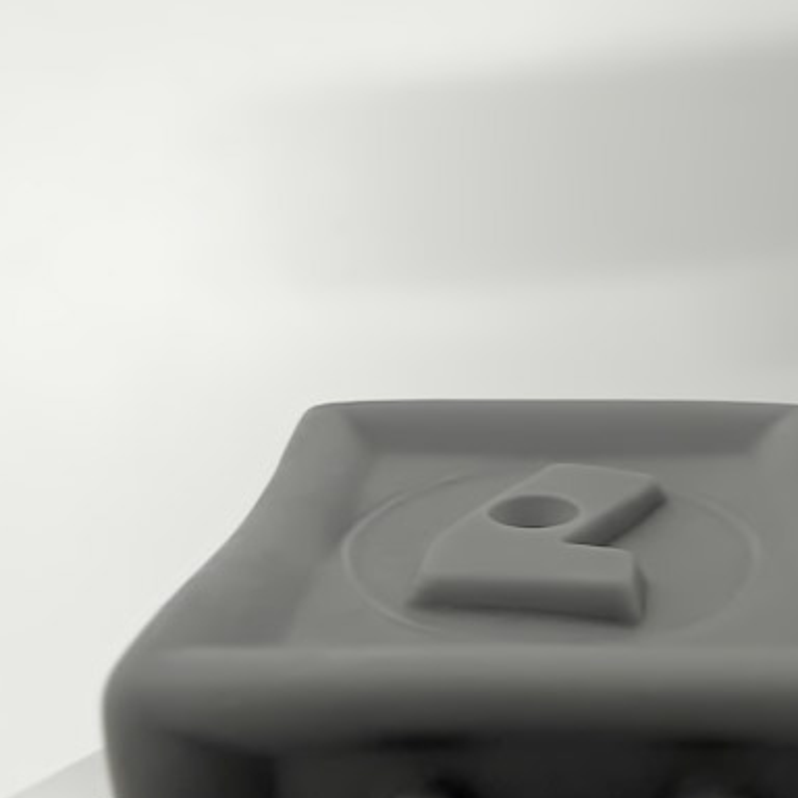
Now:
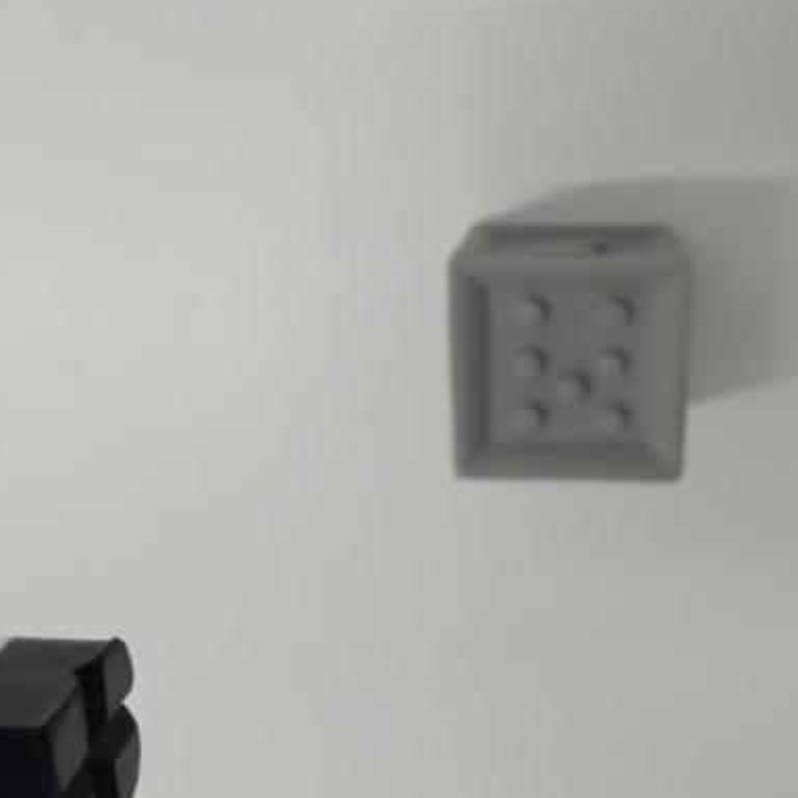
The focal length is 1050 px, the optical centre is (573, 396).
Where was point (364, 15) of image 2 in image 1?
out of view
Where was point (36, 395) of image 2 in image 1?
[504, 206]
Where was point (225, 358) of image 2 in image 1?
[749, 165]
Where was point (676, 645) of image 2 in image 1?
out of view
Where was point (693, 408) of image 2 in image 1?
out of view
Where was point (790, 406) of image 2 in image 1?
out of view
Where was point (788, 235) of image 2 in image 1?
out of view
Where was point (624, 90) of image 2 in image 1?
out of view
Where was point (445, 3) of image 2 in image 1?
out of view
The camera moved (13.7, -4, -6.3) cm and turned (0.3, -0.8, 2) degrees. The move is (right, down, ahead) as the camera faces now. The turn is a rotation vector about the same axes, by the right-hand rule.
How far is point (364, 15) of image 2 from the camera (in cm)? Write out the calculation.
Match in image 1: out of view, so can't triangulate
Depth ≈ 26.9 cm
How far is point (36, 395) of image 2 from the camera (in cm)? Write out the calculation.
Match in image 1: (504, 206)
Lens distortion: small
Without the rotation = (504, 206) rotated by (-0.3, 0.8, -2) degrees = (512, 214)
Parallax in x = 512 - 36 = 476 px
Pixels from centre = 512 - 573 = -61 px
Depth = (focal length · move right - pixels from centre · move ahead) / parallax = (1050 · 13.7 - (-61) · (-6.3)) / 476 = (14385 - 384.3) / 476 = 14000.7 / 476 = 29.4 cm
